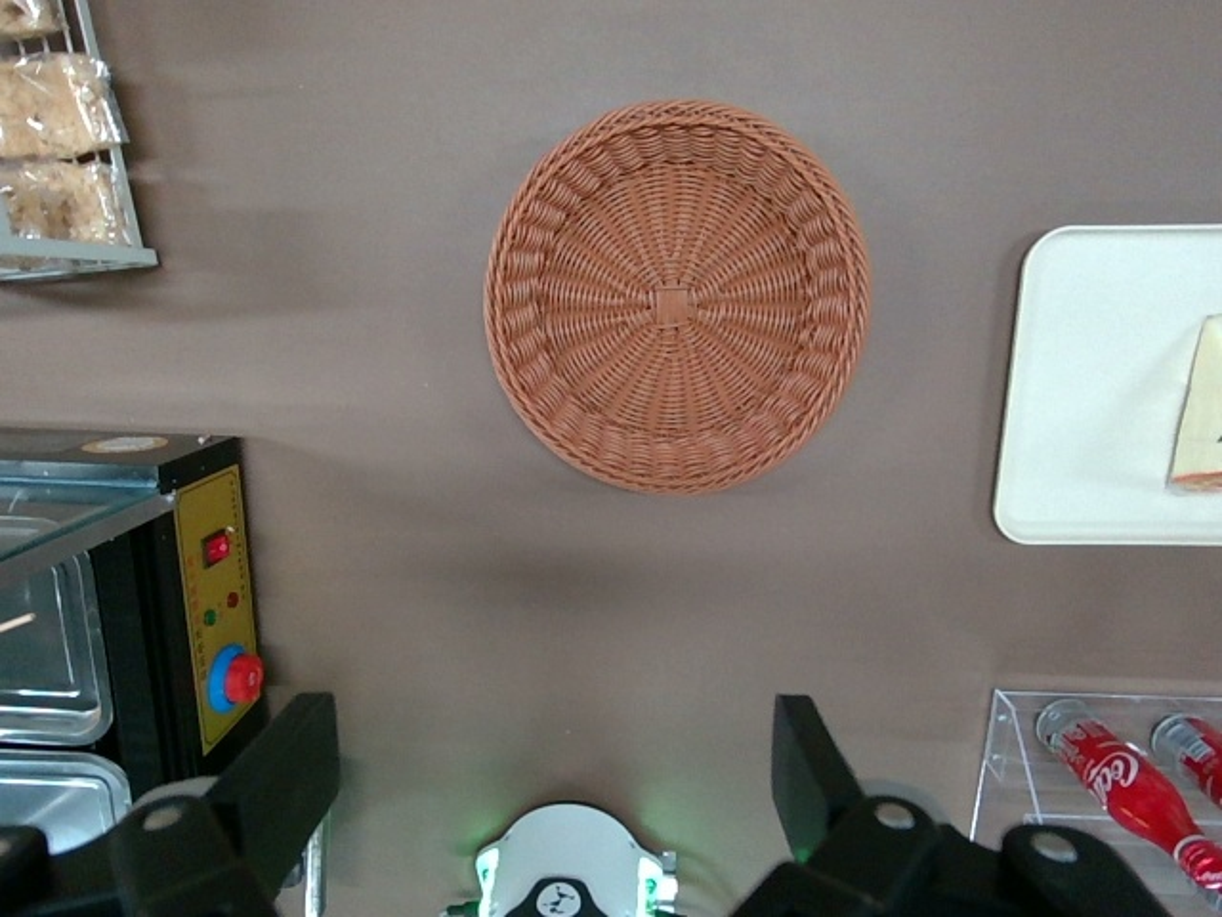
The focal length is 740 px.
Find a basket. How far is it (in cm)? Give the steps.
Location: (676, 295)
Endpoints: (676, 102), (676, 491)
Size in the image = 491 - 102 = 389 px
Real size ≈ 28.9 cm
Distance from the camera = focal length × real size / size in the image = 740 × 28.9 / 389 = 55.0 cm
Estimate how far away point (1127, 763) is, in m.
0.58
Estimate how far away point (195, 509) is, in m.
0.59
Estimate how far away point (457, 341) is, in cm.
63.1
